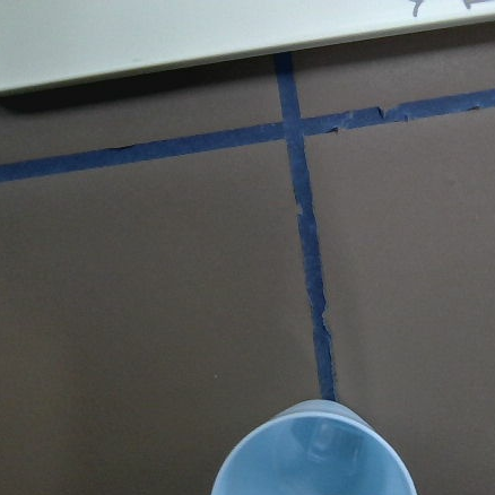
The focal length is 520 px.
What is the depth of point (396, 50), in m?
0.284
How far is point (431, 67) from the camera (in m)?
0.282
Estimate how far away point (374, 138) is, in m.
0.281
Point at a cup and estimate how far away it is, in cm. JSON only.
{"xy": [315, 451], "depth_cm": 26.4}
